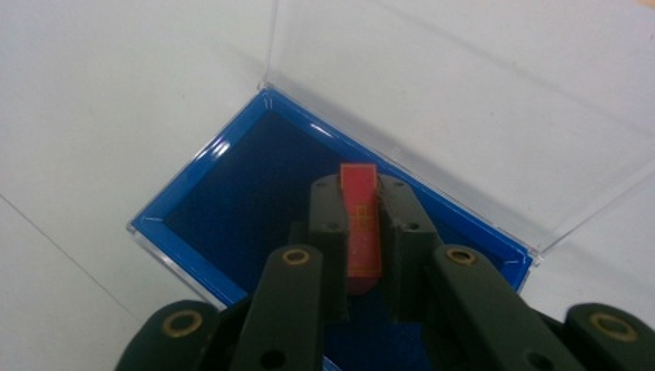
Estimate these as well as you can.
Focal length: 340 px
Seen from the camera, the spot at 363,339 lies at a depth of 11.5 cm.
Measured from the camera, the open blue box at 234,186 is 13.6 cm away.
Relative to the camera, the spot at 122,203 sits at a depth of 14.8 cm.
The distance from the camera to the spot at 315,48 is 18.5 cm.
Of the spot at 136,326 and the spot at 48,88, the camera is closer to the spot at 136,326.
